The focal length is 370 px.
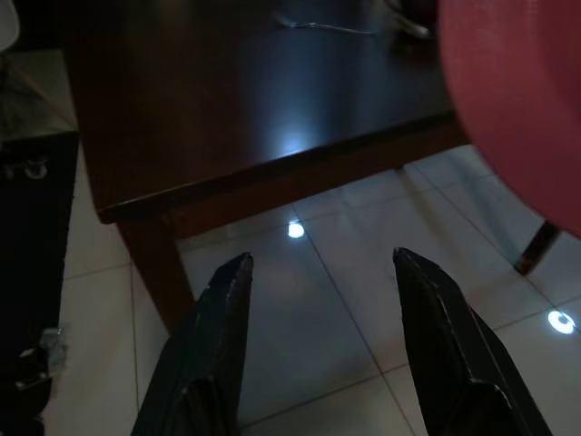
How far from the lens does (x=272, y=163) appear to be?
33.5 cm

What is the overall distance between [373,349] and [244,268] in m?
0.870

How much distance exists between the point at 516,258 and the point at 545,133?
1105mm

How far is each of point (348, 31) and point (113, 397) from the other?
849 millimetres

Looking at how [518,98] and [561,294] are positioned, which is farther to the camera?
[561,294]

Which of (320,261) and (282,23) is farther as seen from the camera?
(320,261)

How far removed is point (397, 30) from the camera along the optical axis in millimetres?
516

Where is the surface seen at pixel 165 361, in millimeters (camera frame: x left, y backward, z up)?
(25, -72, -27)

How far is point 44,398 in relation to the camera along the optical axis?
79.8 cm

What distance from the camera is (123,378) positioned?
32.93 inches

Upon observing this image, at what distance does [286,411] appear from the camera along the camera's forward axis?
2.616ft

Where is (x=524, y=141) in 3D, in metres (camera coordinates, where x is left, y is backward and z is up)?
(-0.096, -0.156, 0.033)

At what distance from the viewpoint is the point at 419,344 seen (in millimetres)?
86

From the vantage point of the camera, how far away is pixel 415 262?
0.098 meters

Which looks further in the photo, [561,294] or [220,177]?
[561,294]

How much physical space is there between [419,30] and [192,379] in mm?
548

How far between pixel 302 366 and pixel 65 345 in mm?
563

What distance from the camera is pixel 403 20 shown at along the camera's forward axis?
0.526 m

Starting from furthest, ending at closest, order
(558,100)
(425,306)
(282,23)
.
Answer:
1. (282,23)
2. (558,100)
3. (425,306)

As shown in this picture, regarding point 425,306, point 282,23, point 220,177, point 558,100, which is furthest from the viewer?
point 282,23

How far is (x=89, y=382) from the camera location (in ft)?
2.725

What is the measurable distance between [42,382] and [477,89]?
0.953 meters

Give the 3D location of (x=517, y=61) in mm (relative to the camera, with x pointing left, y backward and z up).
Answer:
(-99, -166, 71)
